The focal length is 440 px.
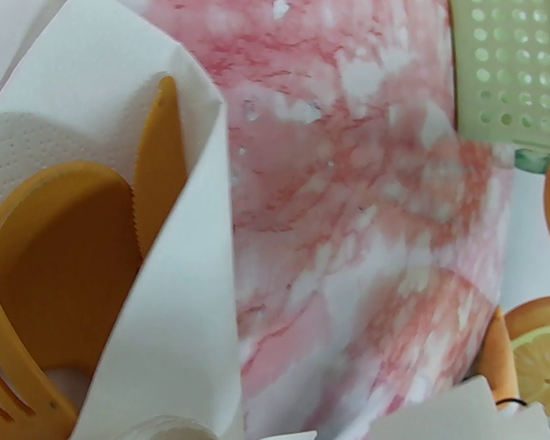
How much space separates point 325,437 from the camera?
198mm

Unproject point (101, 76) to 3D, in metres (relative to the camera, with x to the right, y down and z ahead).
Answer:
(-0.037, -0.032, 0.086)

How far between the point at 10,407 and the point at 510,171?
2.008ft

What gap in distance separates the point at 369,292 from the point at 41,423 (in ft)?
0.55

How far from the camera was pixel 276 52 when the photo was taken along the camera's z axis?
131 mm

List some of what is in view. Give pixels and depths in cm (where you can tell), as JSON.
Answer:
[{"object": "paper napkin", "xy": [179, 285]}, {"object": "green basket", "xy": [509, 30], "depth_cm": 24.1}, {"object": "spoon", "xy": [63, 257], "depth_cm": 8.0}]

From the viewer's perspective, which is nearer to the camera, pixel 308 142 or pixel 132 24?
pixel 132 24

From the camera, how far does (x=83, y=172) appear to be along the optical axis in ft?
0.27

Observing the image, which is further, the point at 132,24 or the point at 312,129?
the point at 312,129

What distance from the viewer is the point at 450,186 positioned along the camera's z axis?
0.966 ft

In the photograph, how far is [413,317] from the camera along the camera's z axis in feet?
0.88

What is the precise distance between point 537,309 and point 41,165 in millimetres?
744

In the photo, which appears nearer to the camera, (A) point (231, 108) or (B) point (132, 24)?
(B) point (132, 24)

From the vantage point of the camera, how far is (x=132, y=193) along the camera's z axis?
9.2 centimetres

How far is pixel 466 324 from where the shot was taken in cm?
42.1

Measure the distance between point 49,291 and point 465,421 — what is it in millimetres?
92

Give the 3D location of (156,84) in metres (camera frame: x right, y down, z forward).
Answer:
(-0.027, -0.032, 0.096)

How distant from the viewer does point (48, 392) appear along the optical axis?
2.36 inches
